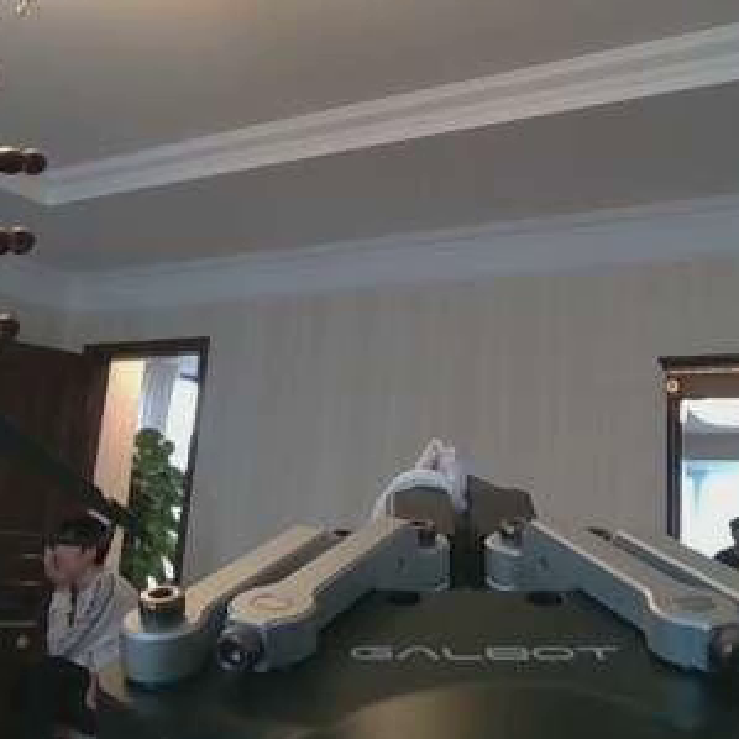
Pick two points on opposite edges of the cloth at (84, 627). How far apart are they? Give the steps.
Real size ≈ 34.0 cm
Edges: (72, 660), (106, 570)
Apparent size = √((106 - 72)² + (660 - 570)²) = 96 px
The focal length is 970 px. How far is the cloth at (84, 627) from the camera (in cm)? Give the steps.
Distance = focal length · real size / apparent size = 970 · 34.0 / 96 = 343.5 cm
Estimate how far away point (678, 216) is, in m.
3.795
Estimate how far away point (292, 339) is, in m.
4.673
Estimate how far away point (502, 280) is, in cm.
413.8
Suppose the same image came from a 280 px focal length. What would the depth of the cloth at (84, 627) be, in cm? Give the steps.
Distance = focal length · real size / apparent size = 280 · 34.0 / 96 = 99.2 cm
